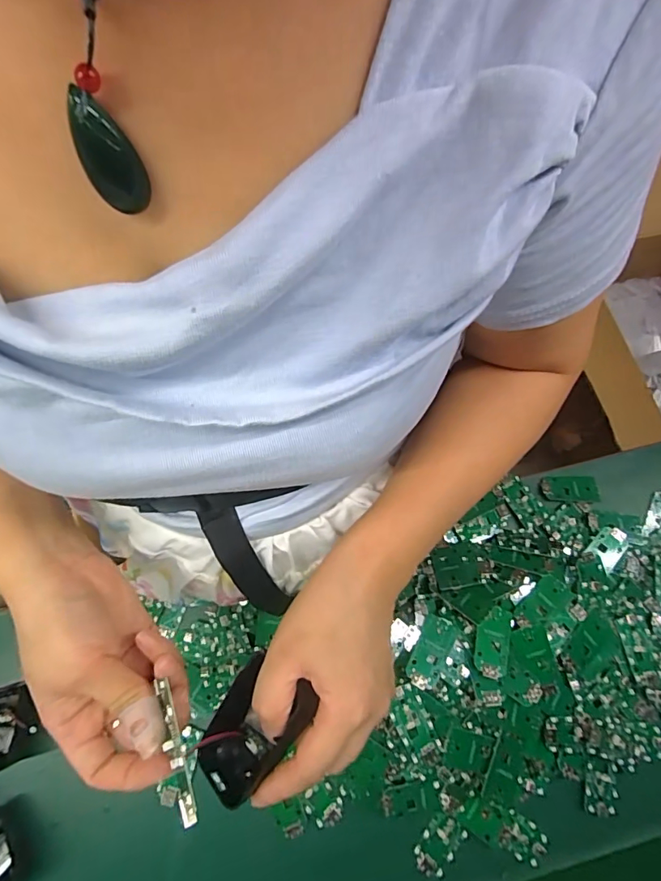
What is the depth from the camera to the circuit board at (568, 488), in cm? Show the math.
Opposite edges: (538, 488), (598, 489)
True size across the view ~ 6.8 cm
Size in the image = sqrt((598 - 538)**2 + (489 - 488)**2) = 60 px
Focal length ~ 460 px
Distance = focal length * true size / size in the image = 460 * 6.8 / 60 = 52.1 cm
